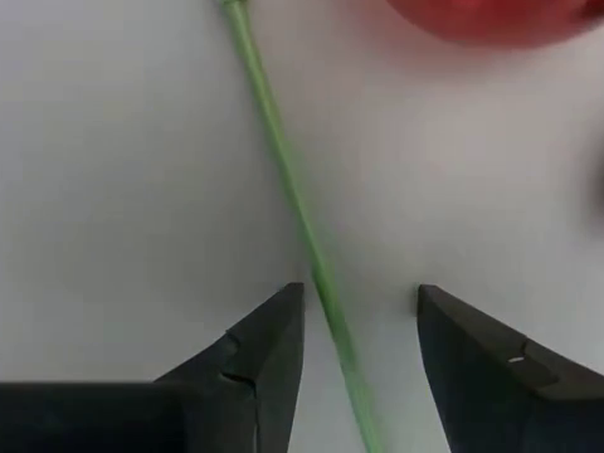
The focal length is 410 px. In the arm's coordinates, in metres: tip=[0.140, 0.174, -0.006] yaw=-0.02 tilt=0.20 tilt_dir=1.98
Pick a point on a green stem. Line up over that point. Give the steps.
Green stem: at (365, 428)
Spot straight below the gripper: (366, 297)
Offset right in the picture ~ 0.001 m
Offset up in the picture ~ -0.035 m
Picture right, in the arm's axes = (cos(yaw), sin(yaw)) = (cos(-0.02), sin(-0.02)) = (1.000, -0.020)
Picture up, in the arm's axes = (-sin(yaw), cos(yaw)) = (0.020, 1.000)
Move = offset right * picture right + offset up * picture up = 0.001 * (1.000, -0.020) + (-0.035) * (0.020, 1.000) = (0.000, -0.035) m
Goal = tip + move = (0.140, 0.174) + (0.000, -0.035) = (0.140, 0.139) m
Length of the move = sqrt(0.000**2 + (-0.035)**2) = 0.035 m
Lined up before the move (within 0.02 m)? 0.035 >= 0.02, so no
